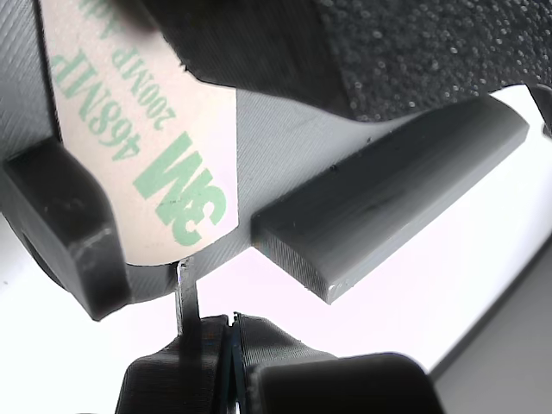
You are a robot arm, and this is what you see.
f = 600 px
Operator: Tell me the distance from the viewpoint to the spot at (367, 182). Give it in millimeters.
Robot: About 129mm.
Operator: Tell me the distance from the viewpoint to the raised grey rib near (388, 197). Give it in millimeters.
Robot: About 126mm.
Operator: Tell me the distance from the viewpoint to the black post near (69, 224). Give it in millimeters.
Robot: About 60mm.
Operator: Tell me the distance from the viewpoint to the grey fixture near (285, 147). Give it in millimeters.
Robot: About 115mm.
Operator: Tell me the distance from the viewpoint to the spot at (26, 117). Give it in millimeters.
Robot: About 69mm.
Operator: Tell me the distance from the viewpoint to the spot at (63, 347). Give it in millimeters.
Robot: About 178mm.
